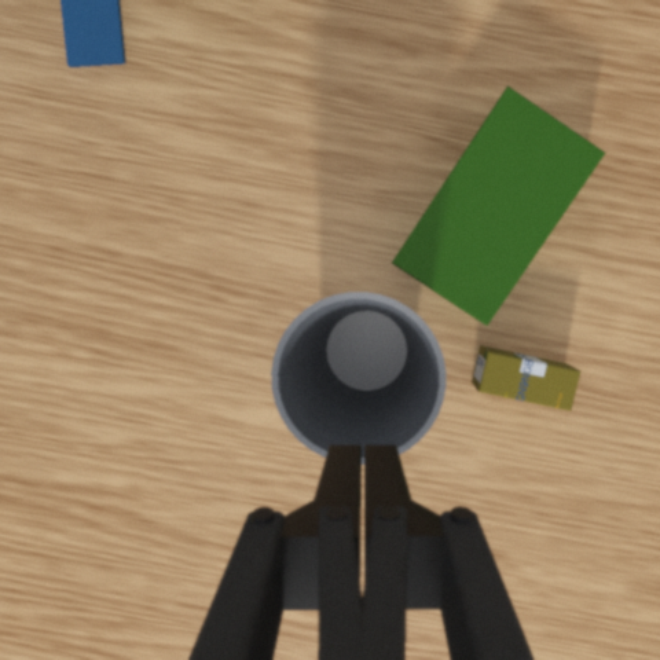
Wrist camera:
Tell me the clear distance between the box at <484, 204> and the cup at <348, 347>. 2.0 cm
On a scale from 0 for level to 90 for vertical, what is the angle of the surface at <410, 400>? 83 degrees
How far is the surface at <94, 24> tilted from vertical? 90 degrees
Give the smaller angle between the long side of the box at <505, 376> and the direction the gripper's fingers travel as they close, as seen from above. 11 degrees
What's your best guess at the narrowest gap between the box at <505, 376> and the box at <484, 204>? 1.4 cm
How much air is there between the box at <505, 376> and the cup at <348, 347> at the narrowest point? 3.5 cm
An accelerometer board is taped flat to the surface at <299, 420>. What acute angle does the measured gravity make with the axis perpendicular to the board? 82 degrees
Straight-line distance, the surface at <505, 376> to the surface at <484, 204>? 9.3 cm
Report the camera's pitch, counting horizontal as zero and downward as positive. 81 degrees
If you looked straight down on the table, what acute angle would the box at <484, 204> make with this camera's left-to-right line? 57 degrees
